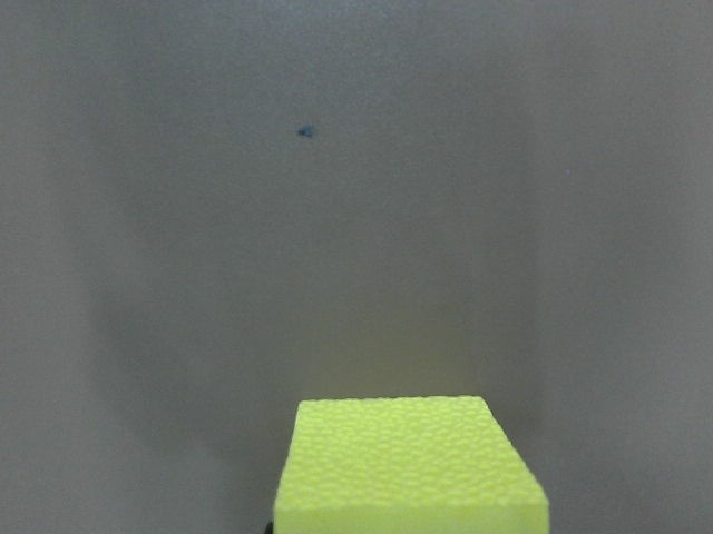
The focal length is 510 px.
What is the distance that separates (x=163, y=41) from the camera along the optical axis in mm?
157

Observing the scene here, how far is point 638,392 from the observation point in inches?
6.94

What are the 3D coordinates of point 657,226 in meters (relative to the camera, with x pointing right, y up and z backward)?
(0.099, 0.013, -0.169)

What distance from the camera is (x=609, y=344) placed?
0.174 meters

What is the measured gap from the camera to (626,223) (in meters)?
0.168

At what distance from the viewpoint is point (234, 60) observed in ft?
0.519

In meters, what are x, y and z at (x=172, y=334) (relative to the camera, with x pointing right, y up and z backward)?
(-0.061, -0.023, -0.168)

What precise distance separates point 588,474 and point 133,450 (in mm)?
157

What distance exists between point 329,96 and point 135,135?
6.2 centimetres

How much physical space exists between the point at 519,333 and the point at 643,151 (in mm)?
71

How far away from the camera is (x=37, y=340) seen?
6.59 inches

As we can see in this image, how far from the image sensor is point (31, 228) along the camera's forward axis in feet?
0.533

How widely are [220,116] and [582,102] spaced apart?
0.375 ft

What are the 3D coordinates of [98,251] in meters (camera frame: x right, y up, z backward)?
(-0.083, 0.004, -0.164)

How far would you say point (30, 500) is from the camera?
0.174 metres

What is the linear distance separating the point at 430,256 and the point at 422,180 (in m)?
0.025

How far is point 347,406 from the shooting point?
165mm
